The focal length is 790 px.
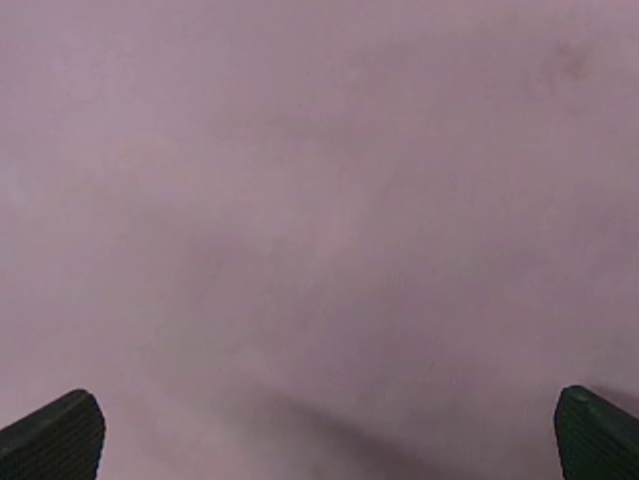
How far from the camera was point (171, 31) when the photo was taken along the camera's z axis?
0.629 feet

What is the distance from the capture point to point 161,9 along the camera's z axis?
19.2cm

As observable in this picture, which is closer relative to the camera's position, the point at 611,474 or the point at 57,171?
the point at 611,474

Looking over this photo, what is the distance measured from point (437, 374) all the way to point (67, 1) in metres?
0.131

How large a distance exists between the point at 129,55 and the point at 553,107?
0.339ft

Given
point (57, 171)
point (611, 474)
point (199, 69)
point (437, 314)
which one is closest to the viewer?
point (611, 474)

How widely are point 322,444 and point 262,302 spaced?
0.117 feet

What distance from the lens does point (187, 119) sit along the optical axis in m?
0.191

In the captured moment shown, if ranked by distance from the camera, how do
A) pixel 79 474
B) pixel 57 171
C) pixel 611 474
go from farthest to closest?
pixel 57 171, pixel 79 474, pixel 611 474

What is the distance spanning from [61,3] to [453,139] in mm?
110

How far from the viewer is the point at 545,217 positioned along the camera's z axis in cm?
15.4

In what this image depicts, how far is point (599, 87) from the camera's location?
14.9 centimetres

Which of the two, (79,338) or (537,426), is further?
(79,338)

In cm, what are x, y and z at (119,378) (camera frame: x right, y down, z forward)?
(-5.2, 3.6, 20.5)

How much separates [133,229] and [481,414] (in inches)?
3.82

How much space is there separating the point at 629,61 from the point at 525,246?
0.129ft

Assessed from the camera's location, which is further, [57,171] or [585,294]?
[57,171]

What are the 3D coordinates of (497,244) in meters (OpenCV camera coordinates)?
(0.036, 0.001, 0.159)

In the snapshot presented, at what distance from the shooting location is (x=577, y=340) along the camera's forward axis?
0.152 m

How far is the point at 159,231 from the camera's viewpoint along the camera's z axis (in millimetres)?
197

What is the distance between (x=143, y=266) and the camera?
199 millimetres

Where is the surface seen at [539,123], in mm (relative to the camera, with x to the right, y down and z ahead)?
(43, -23, 154)

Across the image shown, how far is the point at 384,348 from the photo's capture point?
6.72 inches
